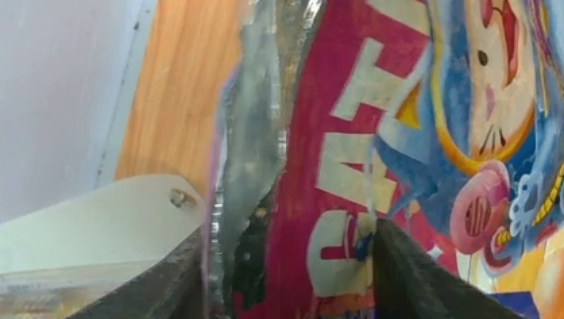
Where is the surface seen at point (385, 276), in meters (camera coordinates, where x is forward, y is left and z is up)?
(0.113, -0.020, -0.023)

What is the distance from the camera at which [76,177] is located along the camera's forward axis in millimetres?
494

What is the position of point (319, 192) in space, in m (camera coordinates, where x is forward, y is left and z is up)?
(0.119, -0.008, -0.007)

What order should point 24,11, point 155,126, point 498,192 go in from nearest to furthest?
point 498,192 → point 24,11 → point 155,126

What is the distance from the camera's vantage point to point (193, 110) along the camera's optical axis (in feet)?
1.54

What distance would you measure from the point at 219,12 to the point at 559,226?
0.32 meters

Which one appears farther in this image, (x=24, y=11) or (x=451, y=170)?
(x=24, y=11)

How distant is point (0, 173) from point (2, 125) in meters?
0.04

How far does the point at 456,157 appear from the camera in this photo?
165 mm

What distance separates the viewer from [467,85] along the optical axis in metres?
0.16

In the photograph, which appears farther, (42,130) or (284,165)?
(42,130)

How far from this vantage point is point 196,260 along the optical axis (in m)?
0.11

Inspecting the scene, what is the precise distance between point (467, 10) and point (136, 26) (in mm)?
397

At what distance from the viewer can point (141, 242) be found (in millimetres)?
365

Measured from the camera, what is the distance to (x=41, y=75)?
0.44 m

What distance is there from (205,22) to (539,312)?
1.112 ft

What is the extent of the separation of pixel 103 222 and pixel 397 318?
288 mm

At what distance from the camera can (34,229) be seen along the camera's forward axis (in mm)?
316

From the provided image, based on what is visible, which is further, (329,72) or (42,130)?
(42,130)

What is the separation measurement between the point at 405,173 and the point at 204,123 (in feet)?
1.09

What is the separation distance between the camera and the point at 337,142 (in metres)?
0.12

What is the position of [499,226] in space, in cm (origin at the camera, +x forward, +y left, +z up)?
(19.7, -7.5, -2.3)

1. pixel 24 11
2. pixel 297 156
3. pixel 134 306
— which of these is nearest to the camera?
pixel 134 306
